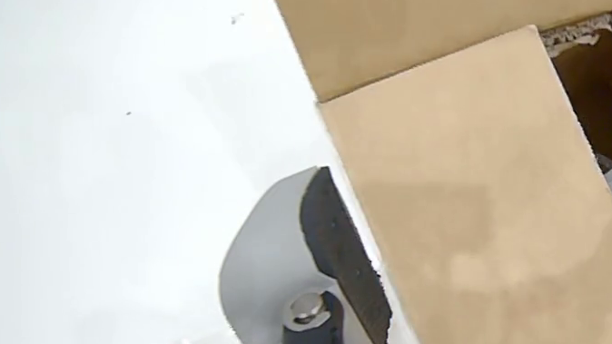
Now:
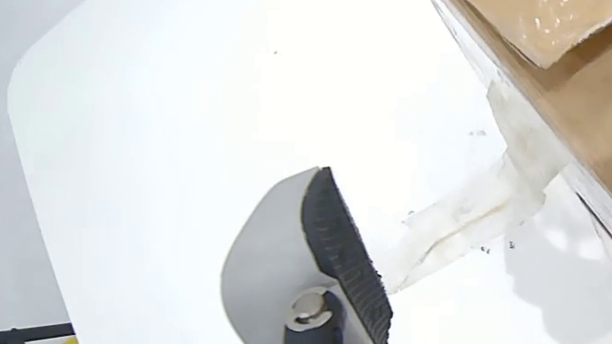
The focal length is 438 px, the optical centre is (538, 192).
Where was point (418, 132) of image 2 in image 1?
hidden
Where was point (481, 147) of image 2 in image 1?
hidden
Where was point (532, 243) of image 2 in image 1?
out of view
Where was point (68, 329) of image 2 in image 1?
out of view
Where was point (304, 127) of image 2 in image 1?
[145, 204]
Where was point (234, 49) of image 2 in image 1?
[78, 94]
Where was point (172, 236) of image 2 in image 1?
out of view
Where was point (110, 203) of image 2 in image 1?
out of view
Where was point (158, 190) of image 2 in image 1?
out of view
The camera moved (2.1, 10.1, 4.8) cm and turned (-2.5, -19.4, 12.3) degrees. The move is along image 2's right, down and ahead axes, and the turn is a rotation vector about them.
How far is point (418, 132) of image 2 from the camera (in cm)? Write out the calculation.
Match in image 1: hidden, so can't triangulate
Depth by eye ≈ 35.0 cm
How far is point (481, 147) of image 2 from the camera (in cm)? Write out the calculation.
Match in image 1: hidden, so can't triangulate
Depth by eye ≈ 34.2 cm
